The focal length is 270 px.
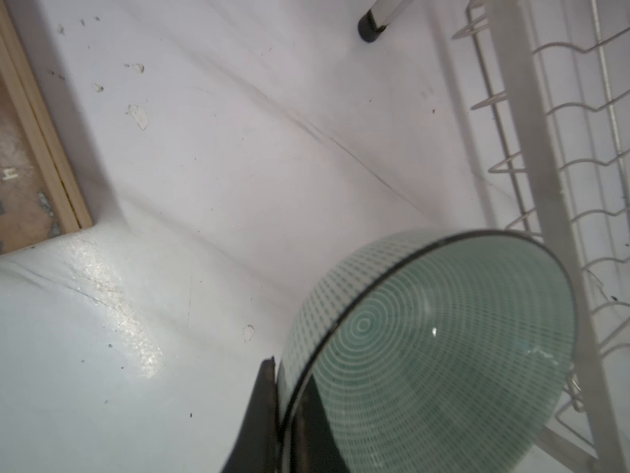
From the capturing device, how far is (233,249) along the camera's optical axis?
0.162 meters

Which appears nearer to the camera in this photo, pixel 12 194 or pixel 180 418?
pixel 12 194

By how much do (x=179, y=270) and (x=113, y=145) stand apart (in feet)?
0.246

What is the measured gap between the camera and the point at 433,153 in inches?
8.29

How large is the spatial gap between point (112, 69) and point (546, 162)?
0.701 ft

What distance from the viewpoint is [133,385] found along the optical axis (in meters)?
0.149

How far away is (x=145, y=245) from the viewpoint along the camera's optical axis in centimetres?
14.2

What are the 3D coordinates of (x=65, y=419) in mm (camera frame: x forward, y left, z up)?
(137, 142, -98)

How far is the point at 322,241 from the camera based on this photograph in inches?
7.25

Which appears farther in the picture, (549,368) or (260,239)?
(260,239)

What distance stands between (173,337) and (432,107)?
23.3 centimetres

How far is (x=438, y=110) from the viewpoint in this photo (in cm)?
20.8

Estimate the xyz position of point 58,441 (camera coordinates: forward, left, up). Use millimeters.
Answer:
(137, 146, -109)

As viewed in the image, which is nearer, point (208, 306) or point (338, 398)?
point (338, 398)

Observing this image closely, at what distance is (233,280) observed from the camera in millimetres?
164

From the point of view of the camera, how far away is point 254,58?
0.503ft

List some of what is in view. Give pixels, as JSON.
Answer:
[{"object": "pale green bowl", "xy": [424, 348]}]

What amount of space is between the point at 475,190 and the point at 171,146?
228 millimetres
